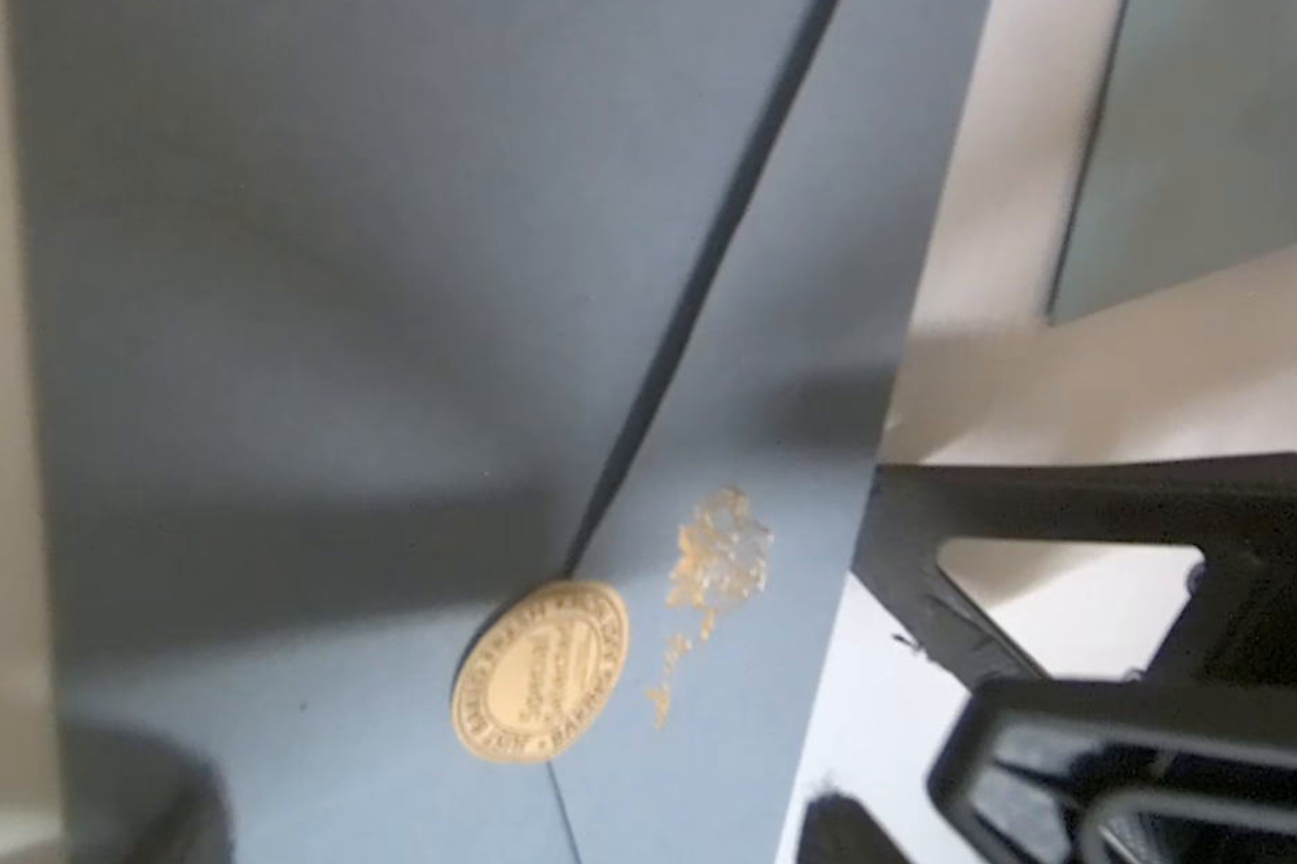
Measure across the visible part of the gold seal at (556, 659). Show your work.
Actual size ≈ 2.6 cm
Edge pixels: (468, 748), (620, 596)
Size in the image = √((620 - 468)² + (748 - 596)²) = 215 px
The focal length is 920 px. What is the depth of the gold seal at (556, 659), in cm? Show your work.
Depth = focal length · actual size / size in the image = 920 · 2.6 / 215 = 11.1 cm
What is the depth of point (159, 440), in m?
0.08
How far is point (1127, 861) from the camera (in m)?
0.11
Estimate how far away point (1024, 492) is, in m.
0.15
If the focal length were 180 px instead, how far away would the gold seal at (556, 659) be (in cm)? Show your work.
Depth = focal length · actual size / size in the image = 180 · 2.6 / 215 = 2.2 cm
